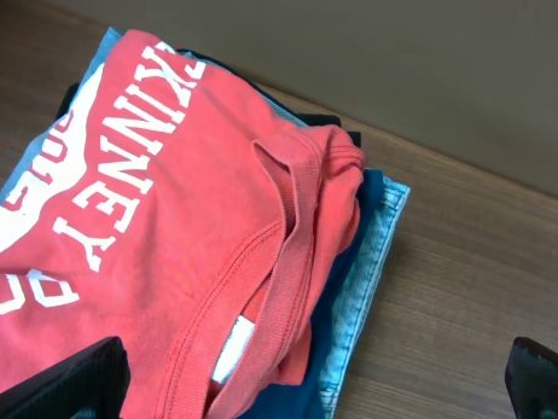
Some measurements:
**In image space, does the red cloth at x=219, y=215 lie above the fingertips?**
Yep.

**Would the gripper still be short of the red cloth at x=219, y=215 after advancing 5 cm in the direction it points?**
Yep.

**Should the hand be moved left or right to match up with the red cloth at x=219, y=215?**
Left.

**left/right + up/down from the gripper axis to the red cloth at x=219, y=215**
5.5 cm left, 2.1 cm down.

